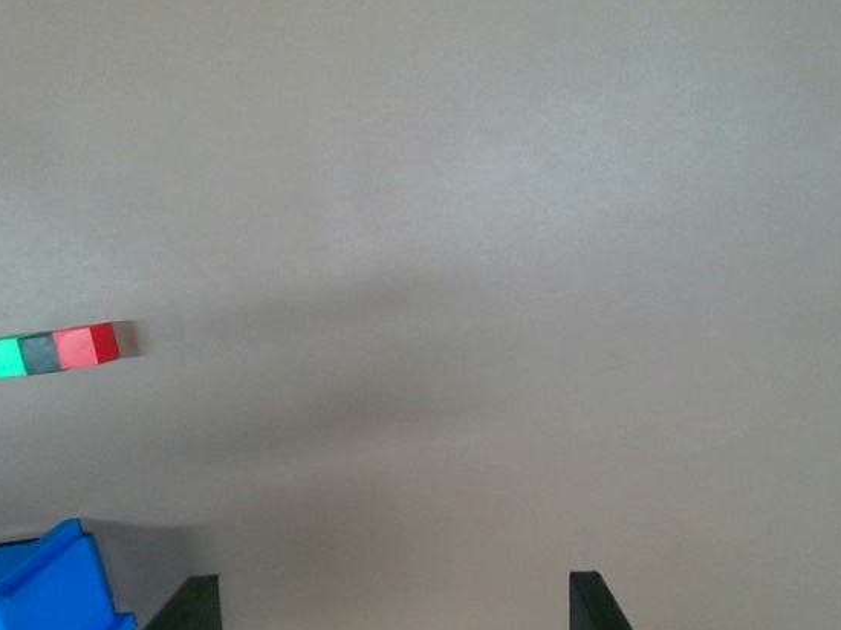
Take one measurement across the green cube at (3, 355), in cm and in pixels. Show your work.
Physical span ~ 3.6 cm
Opposite edges: (0, 338), (7, 377)
Span in the image = sqrt((7 - 0)**2 + (377 - 338)**2) = 40 px
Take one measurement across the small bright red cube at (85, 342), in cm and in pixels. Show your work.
Physical span ~ 3.7 cm
Opposite edges: (83, 326), (90, 366)
Span in the image = sqrt((90 - 83)**2 + (366 - 326)**2) = 41 px
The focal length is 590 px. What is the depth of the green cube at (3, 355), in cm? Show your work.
Depth = focal length * physical span / span in the image = 590 * 3.6 / 40 = 53.1 cm
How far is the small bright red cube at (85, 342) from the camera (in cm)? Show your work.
Depth = focal length * physical span / span in the image = 590 * 3.7 / 41 = 53.2 cm
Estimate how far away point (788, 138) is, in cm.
50.6
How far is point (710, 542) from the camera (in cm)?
59.4
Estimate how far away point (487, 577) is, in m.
0.61
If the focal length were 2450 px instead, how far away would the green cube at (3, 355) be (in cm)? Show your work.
Depth = focal length * physical span / span in the image = 2450 * 3.6 / 40 = 220.5 cm
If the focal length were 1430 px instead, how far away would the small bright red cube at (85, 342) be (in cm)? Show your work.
Depth = focal length * physical span / span in the image = 1430 * 3.7 / 41 = 129.0 cm
